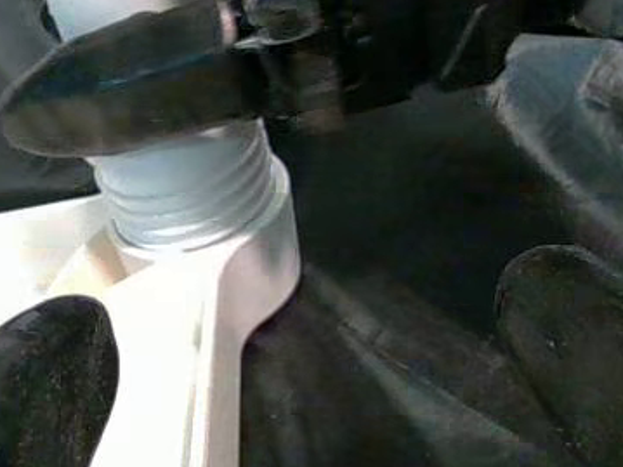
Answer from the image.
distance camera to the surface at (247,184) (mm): 178
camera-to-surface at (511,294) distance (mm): 105
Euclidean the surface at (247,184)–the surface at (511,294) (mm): 88
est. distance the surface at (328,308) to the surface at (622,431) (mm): 139
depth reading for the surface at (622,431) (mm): 79
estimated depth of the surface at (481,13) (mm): 135
